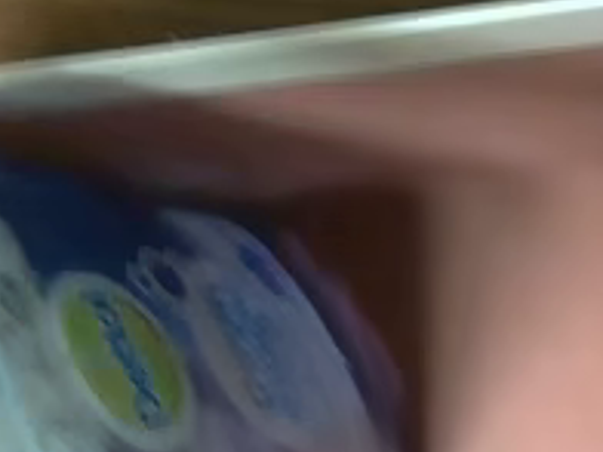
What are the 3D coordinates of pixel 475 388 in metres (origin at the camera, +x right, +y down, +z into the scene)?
(0.033, 0.031, 0.188)

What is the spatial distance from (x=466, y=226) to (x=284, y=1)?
0.210 feet

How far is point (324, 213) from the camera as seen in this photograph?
0.674 feet

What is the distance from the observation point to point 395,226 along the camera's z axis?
0.199m

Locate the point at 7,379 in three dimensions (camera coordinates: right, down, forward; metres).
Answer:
(-0.030, 0.017, 0.115)

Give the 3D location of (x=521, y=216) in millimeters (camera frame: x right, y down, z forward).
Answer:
(43, -2, 189)

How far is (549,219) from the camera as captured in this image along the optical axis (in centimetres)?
18.7

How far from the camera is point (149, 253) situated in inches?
6.06

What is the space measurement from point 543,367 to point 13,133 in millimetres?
100

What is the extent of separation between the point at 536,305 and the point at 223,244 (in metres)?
0.059

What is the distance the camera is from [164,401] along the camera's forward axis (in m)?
0.135

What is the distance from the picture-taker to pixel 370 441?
186 millimetres

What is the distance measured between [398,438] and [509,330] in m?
0.030

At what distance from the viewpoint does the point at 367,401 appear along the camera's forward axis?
190 millimetres

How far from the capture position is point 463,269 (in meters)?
0.192

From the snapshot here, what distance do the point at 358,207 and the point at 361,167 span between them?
24 millimetres

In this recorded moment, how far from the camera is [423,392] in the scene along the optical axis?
0.192m
